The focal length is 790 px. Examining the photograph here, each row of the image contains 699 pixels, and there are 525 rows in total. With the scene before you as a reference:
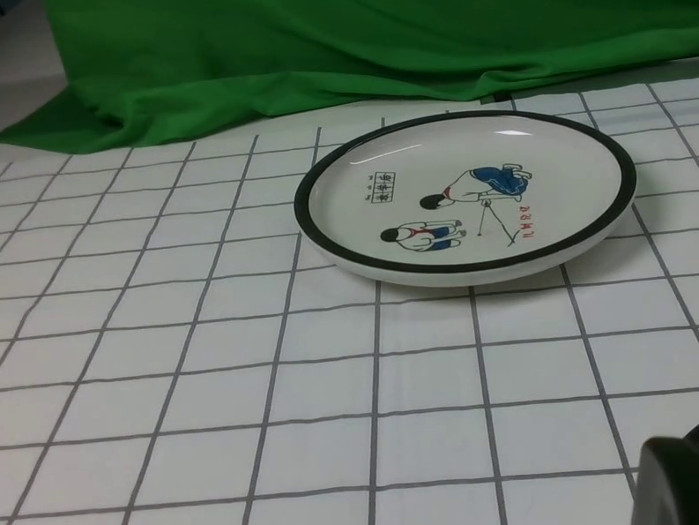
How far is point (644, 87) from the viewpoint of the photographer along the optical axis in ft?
1.848

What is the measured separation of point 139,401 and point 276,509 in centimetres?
10.0

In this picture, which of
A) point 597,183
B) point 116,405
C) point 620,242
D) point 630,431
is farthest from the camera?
point 597,183

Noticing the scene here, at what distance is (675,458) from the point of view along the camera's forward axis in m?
0.104

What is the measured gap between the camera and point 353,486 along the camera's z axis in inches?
11.79

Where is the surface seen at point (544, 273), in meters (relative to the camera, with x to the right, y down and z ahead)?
(0.098, 0.006, 0.397)

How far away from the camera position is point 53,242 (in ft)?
1.652

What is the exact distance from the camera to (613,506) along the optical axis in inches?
10.76

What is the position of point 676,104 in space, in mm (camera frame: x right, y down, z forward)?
(221, -107, 535)

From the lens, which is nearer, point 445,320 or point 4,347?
point 445,320

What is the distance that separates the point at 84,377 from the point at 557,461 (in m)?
0.225

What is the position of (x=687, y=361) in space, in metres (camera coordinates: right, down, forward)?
(0.142, 0.042, 0.328)

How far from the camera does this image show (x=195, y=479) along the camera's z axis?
0.317 m

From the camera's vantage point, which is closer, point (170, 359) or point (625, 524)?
point (625, 524)

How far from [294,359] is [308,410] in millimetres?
36

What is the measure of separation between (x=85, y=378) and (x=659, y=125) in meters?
0.380

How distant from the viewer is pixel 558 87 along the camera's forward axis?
58.5 cm

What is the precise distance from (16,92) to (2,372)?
43.7cm

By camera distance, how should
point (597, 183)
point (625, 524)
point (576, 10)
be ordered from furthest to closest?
point (576, 10) → point (597, 183) → point (625, 524)

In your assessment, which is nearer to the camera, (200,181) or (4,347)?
(4,347)

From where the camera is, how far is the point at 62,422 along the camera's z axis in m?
0.360

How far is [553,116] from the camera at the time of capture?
55.0cm

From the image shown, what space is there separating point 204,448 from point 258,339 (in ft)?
0.234
